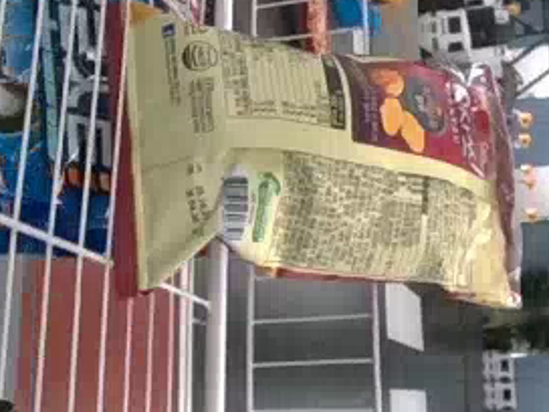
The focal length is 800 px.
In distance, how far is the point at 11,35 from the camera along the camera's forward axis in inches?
17.88

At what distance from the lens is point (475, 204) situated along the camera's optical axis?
44.7 cm

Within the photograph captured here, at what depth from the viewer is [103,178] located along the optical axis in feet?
1.494

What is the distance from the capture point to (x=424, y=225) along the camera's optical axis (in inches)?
16.63

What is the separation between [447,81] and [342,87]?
88mm

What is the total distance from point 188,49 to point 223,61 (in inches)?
0.71

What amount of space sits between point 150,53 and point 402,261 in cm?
16.8

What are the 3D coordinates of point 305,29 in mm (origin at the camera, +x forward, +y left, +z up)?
(1339, -54, 299)

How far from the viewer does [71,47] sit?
0.455 m

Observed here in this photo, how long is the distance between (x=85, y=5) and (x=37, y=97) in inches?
2.36

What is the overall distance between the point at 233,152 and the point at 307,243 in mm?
62

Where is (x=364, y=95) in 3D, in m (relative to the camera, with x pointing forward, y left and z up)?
(0.413, -0.047, 0.058)

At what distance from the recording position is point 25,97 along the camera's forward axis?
452mm

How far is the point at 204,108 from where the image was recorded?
14.95 inches

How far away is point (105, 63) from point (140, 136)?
51mm

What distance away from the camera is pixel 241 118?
37.9 centimetres

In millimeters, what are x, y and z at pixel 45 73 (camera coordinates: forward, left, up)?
(455, 128, 75)

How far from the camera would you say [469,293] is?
1.463ft
